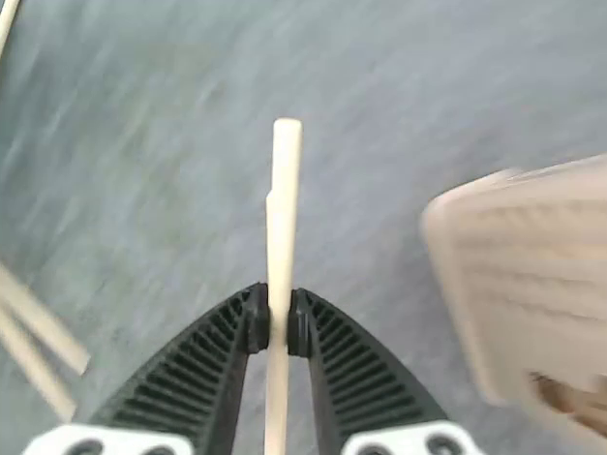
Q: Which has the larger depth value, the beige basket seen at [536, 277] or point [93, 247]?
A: It's point [93, 247].
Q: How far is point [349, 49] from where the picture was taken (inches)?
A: I'd estimate 11 inches.
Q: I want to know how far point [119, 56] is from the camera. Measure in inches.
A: 10 inches, roughly.
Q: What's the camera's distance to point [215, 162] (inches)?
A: Somewhere near 10 inches.
